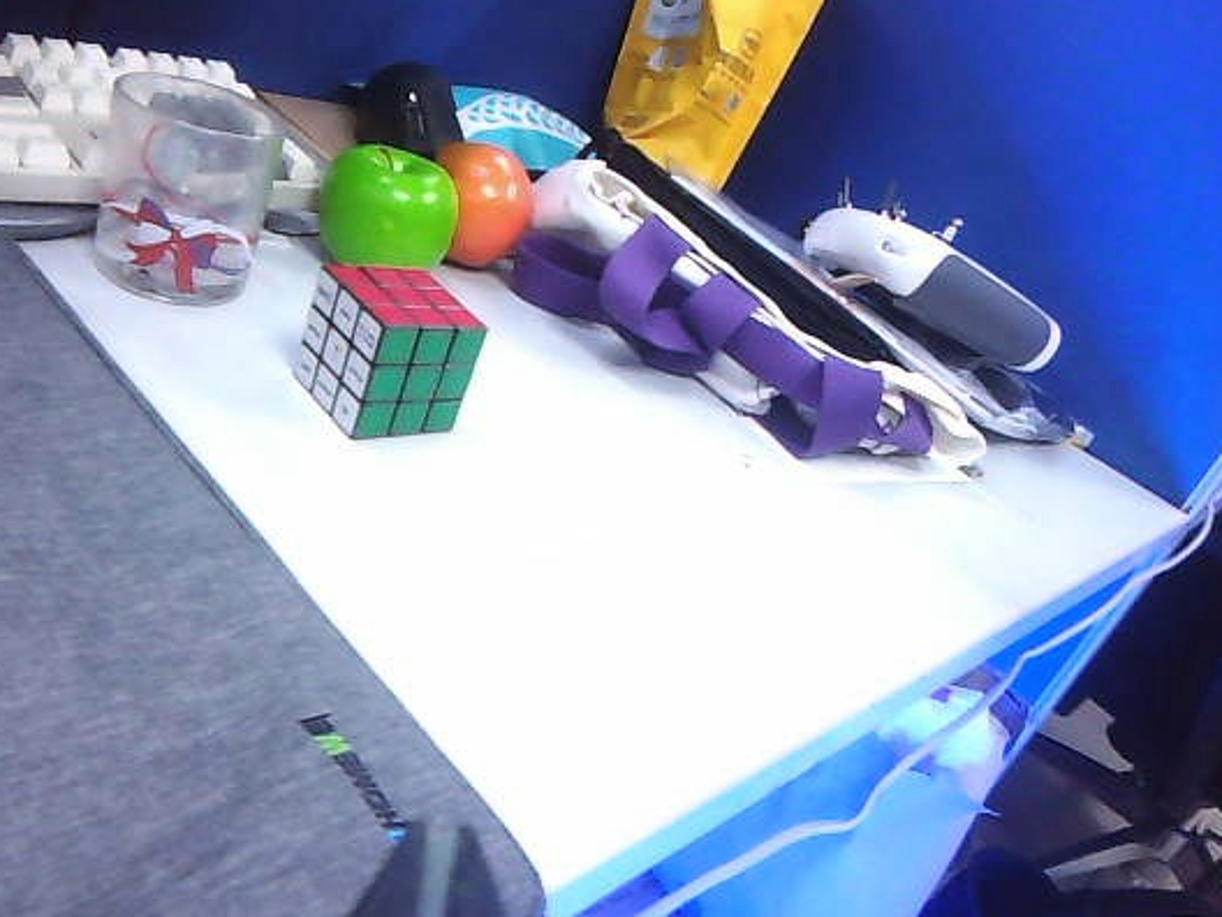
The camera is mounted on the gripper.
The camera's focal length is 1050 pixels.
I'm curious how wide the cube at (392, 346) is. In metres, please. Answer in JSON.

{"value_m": 0.079}

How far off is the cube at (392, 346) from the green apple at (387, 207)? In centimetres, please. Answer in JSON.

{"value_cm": 16.6}

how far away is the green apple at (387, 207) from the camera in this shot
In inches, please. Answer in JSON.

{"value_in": 23.1}

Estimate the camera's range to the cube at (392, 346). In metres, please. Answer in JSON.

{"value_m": 0.447}

